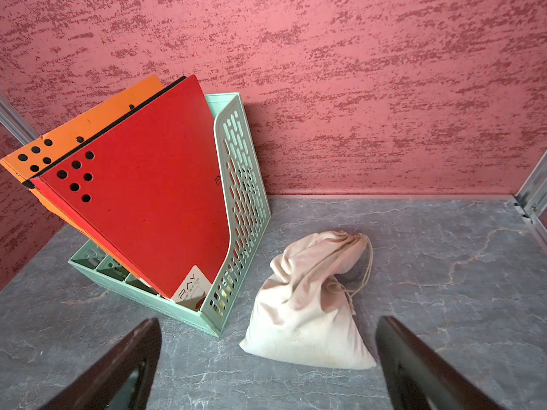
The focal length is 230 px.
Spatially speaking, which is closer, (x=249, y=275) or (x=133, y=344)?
(x=133, y=344)

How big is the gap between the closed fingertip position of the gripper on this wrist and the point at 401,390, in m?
0.050

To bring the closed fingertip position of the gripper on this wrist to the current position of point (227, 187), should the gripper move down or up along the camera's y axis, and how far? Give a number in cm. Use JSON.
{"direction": "up", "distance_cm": 7.4}

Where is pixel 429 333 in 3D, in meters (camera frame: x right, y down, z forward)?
(0.224, 0.173, 0.345)

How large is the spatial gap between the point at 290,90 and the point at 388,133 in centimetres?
20.5

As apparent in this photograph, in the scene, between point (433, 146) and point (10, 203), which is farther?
point (10, 203)

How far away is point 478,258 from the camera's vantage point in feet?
1.326

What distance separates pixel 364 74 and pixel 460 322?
384mm

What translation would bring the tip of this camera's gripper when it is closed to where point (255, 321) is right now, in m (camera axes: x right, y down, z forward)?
(-0.022, 0.098, 0.219)

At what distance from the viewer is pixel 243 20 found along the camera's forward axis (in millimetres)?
362

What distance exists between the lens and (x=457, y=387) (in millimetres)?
65

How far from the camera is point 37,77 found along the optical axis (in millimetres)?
501

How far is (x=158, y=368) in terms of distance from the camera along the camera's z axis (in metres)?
0.370

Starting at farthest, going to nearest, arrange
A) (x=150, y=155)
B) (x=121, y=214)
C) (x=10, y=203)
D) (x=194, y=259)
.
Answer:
(x=10, y=203), (x=194, y=259), (x=150, y=155), (x=121, y=214)

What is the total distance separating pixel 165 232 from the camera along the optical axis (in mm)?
318

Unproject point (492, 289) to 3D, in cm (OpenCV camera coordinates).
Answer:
(33.5, 12.1, 36.9)

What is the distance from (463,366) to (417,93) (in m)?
0.383

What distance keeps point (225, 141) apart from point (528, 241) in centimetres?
52.9

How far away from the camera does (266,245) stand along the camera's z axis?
1.620 ft

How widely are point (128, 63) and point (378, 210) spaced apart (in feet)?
1.925

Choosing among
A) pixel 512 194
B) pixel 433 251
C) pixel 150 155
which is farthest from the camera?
pixel 512 194

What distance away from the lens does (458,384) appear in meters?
0.065

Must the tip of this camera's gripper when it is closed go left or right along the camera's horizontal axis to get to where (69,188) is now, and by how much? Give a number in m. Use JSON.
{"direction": "left", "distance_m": 0.201}

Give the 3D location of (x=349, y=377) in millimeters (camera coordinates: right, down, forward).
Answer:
(104, 223, 327)

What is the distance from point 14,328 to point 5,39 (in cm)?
56.5

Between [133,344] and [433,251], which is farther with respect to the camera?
[433,251]

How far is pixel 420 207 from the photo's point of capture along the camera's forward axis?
491 mm
